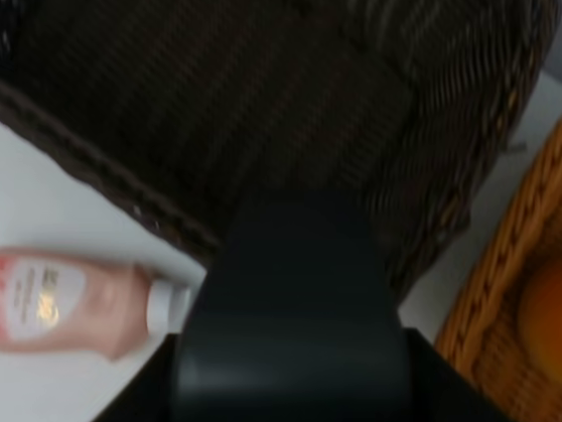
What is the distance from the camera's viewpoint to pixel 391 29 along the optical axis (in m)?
0.371

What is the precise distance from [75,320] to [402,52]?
0.805 ft

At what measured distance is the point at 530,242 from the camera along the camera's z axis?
11.91 inches

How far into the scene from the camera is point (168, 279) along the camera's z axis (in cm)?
37.0

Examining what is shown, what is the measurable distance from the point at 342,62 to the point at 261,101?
5.8cm

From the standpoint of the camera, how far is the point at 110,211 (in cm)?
37.5

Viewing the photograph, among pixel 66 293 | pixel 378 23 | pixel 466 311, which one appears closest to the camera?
pixel 466 311

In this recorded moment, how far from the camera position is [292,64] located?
399 mm

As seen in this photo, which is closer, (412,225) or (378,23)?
(412,225)

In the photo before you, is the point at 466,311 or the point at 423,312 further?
the point at 423,312

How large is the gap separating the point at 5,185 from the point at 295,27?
20.7 centimetres

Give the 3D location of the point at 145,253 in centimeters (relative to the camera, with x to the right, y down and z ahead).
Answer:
(-8.2, 2.6, 37.2)

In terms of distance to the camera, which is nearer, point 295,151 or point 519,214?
point 519,214

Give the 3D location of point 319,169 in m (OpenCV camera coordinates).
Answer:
(0.025, -0.026, 0.389)

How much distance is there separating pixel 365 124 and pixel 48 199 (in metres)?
0.202

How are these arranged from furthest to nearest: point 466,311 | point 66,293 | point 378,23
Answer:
point 378,23
point 66,293
point 466,311

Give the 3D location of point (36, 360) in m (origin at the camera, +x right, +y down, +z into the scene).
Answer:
(-0.142, 0.087, 0.359)

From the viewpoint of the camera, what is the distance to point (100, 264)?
0.353m

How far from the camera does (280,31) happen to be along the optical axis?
15.81 inches

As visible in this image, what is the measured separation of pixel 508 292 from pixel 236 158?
179 millimetres

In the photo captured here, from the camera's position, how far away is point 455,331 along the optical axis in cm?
29.1

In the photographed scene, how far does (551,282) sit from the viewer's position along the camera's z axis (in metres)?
0.312

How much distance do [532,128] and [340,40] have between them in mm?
134
